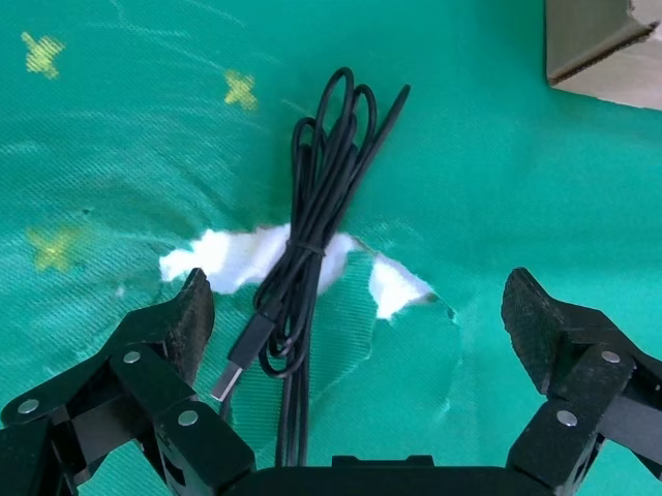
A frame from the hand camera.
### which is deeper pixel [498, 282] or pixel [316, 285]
pixel [498, 282]

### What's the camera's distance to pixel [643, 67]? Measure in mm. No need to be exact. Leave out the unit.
167

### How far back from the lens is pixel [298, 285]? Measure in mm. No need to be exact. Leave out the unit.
138

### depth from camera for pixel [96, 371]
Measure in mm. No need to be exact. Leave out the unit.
97

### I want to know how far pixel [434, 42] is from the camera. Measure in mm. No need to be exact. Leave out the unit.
171

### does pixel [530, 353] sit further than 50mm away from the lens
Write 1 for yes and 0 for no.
1

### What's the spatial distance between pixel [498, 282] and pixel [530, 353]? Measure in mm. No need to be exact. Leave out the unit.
46

